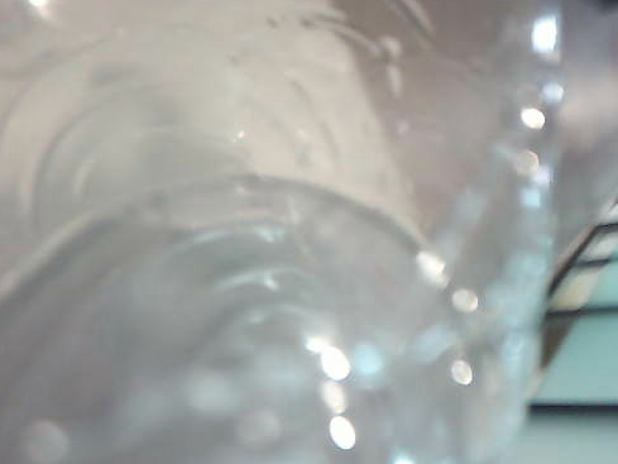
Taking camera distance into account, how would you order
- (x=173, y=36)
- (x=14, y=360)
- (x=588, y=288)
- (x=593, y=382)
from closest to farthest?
(x=14, y=360) → (x=173, y=36) → (x=593, y=382) → (x=588, y=288)

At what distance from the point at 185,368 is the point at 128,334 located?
28mm

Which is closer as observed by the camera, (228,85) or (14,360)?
(14,360)

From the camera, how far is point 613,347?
2389 mm

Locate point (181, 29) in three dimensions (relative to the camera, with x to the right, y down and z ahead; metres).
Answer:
(-0.059, -0.093, 0.267)

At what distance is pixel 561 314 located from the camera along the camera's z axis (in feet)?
9.48

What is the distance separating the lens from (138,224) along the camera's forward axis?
0.773 feet

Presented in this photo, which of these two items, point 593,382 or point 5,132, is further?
point 593,382

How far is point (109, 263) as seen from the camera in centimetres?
22.1

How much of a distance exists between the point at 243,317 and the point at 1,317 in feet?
0.33

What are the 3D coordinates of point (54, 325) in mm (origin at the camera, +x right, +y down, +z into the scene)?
(-85, 31, 201)

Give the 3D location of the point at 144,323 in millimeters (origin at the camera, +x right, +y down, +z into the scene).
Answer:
(-63, 35, 226)

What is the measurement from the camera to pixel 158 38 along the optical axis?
0.841 feet

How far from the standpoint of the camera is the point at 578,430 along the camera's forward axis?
185.2 cm

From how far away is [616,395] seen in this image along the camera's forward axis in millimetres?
1995

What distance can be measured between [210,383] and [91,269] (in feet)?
0.22

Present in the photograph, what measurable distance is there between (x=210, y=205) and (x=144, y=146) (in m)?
0.04

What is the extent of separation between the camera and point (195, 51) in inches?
10.73

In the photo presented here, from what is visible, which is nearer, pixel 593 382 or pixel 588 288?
pixel 593 382

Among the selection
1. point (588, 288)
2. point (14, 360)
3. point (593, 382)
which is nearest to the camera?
point (14, 360)

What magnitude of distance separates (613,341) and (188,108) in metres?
2.61

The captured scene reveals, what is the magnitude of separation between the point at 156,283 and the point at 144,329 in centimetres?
1.9

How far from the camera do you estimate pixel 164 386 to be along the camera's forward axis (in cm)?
22.6
